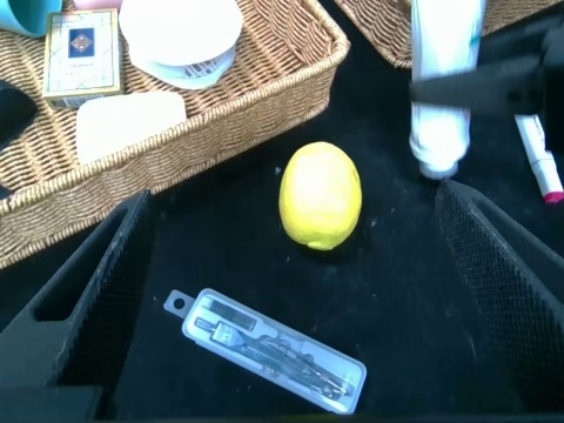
sensor-to-case near x=263, y=350 distance: 255 mm.
greater camera distance (pixel x=272, y=393, pixel x=250, y=176): Pixel x=250, y=176.
pixel x=353, y=68 camera depth: 385 mm.
camera depth of pixel x=85, y=35: 327 mm.
pixel x=454, y=34 or pixel x=161, y=301 farther away: Pixel x=161, y=301.
pixel x=226, y=389 camera depth: 252 mm.
Distance (the case near x=263, y=350, pixel x=353, y=68): 284 mm.
